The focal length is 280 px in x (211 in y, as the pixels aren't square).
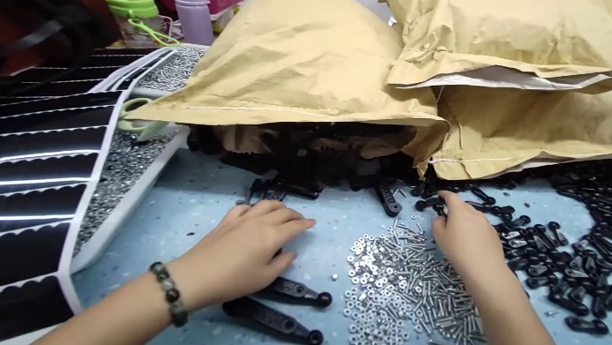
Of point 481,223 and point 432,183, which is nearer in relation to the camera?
point 481,223

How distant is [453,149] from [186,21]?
742mm

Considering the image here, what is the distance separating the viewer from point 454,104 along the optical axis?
1.480ft

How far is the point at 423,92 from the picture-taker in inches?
15.40

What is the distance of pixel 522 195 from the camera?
1.481 feet

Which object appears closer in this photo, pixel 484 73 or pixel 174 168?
pixel 484 73

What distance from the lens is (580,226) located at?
0.414 m

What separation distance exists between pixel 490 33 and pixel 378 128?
11.58 inches

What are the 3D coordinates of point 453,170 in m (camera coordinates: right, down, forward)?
(0.238, 0.001, 0.429)

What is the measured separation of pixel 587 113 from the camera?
425 millimetres

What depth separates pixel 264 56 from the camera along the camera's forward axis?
35.7 centimetres

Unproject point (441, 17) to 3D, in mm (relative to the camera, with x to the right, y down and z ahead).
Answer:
(205, -316, 342)

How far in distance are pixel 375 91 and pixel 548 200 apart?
16.05 inches

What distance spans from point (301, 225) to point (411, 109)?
0.756 feet

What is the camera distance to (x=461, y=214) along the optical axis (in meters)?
0.338

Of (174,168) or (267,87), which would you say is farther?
(174,168)

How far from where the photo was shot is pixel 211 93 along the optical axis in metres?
0.359

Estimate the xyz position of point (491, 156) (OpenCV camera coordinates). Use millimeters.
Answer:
(322, -30, 440)

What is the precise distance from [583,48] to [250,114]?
1.777ft

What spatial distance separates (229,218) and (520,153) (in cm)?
46.5

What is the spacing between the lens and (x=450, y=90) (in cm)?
47.7
